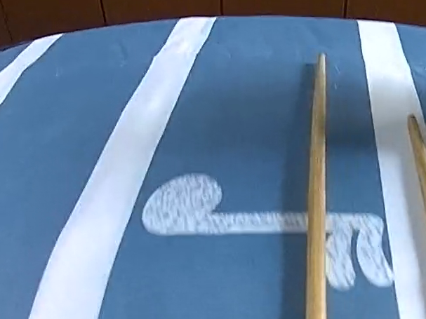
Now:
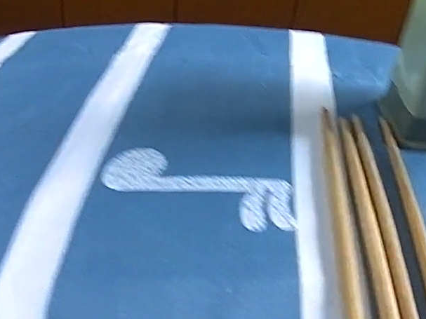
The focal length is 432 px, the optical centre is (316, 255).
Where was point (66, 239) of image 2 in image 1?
[99, 301]
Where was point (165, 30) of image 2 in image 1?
[209, 24]
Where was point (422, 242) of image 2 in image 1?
out of view
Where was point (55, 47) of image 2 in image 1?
[86, 50]
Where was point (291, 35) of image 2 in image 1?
[356, 24]
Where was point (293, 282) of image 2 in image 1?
out of view
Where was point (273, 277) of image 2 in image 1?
out of view
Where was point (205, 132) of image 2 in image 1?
[269, 149]
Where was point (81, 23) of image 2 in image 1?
[123, 20]
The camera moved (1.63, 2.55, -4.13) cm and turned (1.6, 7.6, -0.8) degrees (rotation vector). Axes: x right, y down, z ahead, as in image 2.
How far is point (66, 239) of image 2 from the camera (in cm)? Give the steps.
Same point in image 1: (99, 301)
Lens distortion: too large to triangulate
Estimated depth ≈ 16.5 cm
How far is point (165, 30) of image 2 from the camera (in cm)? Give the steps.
Same point in image 1: (209, 24)
Lens distortion: too large to triangulate
Estimated depth ≈ 29.6 cm
